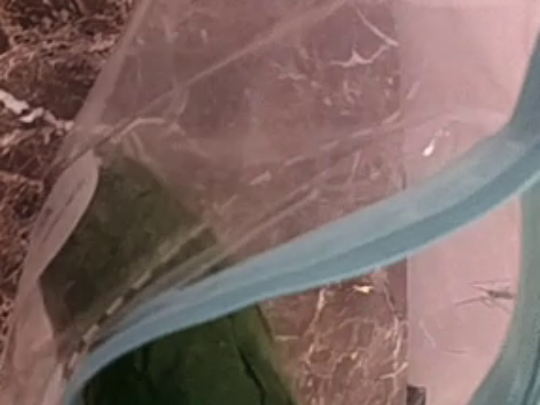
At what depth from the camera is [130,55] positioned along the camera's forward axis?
0.290m

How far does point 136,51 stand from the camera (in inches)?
11.52

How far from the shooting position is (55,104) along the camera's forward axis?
0.251 meters

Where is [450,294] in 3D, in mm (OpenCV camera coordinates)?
(208, 107, 721)

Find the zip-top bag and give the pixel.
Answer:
(313, 97)

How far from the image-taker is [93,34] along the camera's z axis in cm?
26.9

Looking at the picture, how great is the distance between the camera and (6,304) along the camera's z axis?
23.0 cm

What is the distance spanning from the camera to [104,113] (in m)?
0.274

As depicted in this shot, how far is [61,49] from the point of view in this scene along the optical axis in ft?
0.828

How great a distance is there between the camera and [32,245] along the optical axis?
0.240 metres
